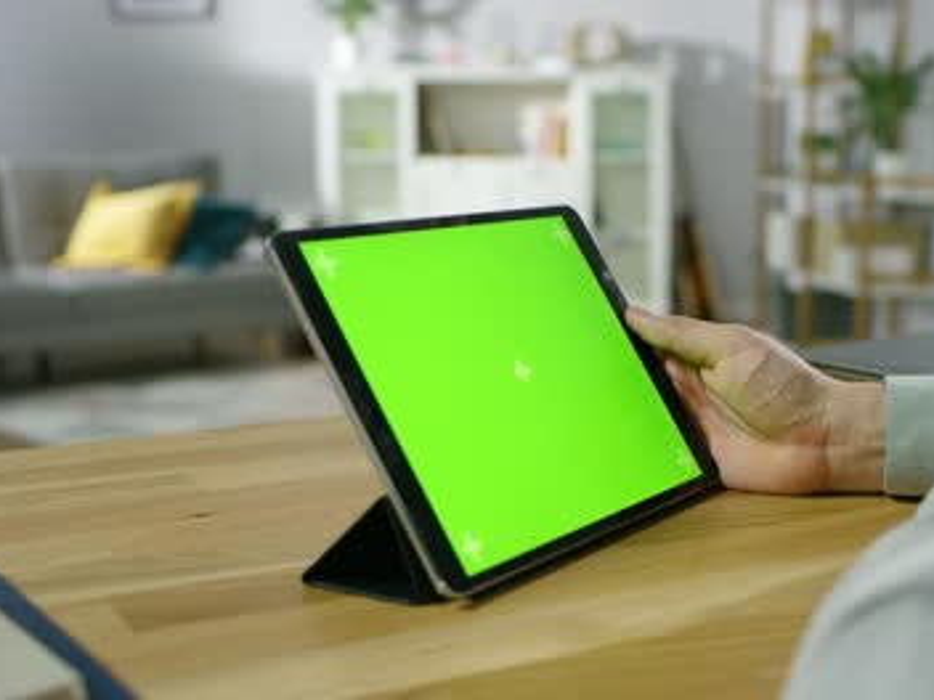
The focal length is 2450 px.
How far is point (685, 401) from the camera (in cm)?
160.0
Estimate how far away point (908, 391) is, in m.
1.600
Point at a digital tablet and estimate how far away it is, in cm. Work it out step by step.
Position in the image: (497, 388)
Opposite edges: (322, 229), (640, 521)
Size in the image = √((640 - 322)² + (521 - 229)²) = 432 px
Physical size ≈ 25.5 cm
Distance from the camera = focal length × physical size / size in the image = 2450 × 25.5 / 432 = 144.6 cm
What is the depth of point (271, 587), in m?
1.374
